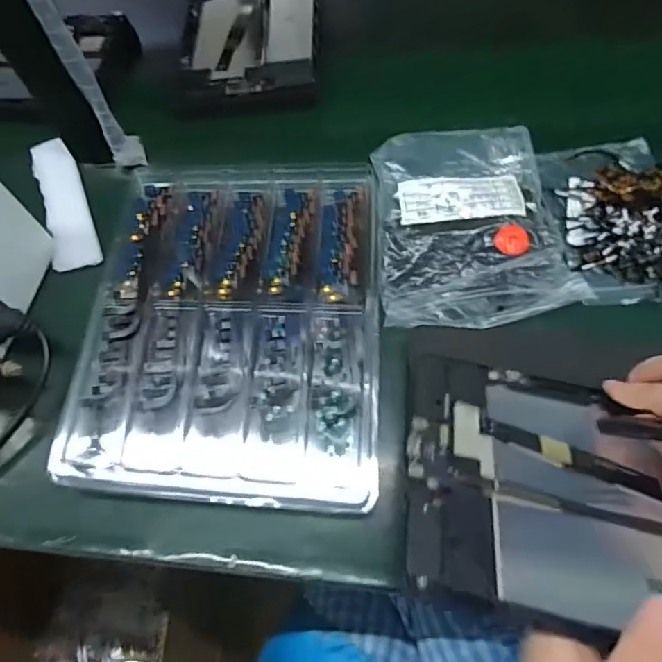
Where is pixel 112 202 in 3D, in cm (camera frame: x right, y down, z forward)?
(-19.9, -11.7, 45.1)

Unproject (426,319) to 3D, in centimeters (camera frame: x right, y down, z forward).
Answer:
(7.1, -1.1, 41.2)

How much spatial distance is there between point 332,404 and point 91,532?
0.619 ft

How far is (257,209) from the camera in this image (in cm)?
44.6

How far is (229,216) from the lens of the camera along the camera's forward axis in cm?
44.3

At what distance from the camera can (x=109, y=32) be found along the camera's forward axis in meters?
0.581

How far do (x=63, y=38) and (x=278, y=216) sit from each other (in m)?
0.221

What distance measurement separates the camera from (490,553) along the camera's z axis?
266 millimetres

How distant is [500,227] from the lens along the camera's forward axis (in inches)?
16.66

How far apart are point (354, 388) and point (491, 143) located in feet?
0.839

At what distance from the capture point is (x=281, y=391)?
37.1 cm

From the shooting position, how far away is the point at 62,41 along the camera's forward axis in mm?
385

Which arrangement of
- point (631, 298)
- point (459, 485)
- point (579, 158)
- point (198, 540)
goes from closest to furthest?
1. point (459, 485)
2. point (198, 540)
3. point (631, 298)
4. point (579, 158)

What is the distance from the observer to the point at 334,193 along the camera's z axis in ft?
1.465

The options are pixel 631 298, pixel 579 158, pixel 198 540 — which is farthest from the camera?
pixel 579 158

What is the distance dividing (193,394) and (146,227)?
0.157 metres

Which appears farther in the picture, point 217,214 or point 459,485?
point 217,214

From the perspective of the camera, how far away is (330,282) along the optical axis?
41.0 centimetres

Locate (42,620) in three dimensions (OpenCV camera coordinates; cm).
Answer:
(-43.7, 43.2, 78.5)

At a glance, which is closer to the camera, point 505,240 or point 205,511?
point 205,511

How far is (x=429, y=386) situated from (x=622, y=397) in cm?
11.1

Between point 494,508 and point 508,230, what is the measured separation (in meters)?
0.225

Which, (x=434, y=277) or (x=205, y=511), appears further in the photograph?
(x=434, y=277)
